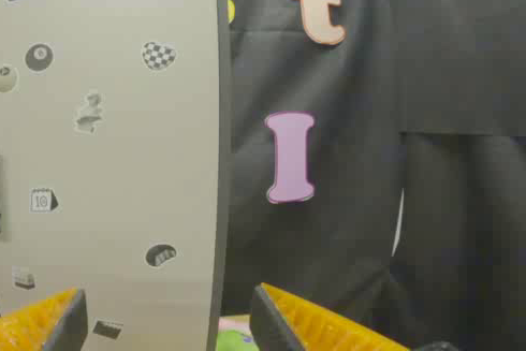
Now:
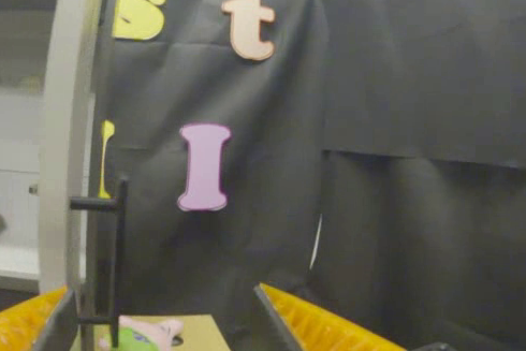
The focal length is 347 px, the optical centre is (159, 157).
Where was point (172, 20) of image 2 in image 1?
[242, 8]
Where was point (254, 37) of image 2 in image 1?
[325, 21]
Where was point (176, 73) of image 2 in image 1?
[253, 62]
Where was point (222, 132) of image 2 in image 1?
[306, 120]
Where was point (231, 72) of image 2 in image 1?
[306, 58]
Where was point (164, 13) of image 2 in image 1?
[234, 1]
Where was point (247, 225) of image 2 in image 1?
[333, 215]
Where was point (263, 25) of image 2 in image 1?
[332, 9]
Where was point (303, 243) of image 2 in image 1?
[386, 229]
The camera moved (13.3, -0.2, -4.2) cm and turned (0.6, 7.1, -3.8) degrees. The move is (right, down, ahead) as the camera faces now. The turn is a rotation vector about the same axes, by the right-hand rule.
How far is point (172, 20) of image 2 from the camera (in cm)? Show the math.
Same point in image 1: (242, 8)
Lens distortion: too large to triangulate
Depth by eye ≈ 105.5 cm
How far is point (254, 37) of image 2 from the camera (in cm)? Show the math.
Same point in image 1: (325, 21)
Lens distortion: too large to triangulate
Depth by eye ≈ 107.2 cm
